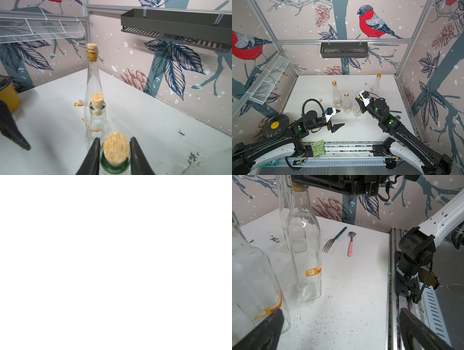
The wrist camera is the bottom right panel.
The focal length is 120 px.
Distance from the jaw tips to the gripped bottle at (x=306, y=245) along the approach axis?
4.2 inches
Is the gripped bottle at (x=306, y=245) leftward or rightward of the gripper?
left
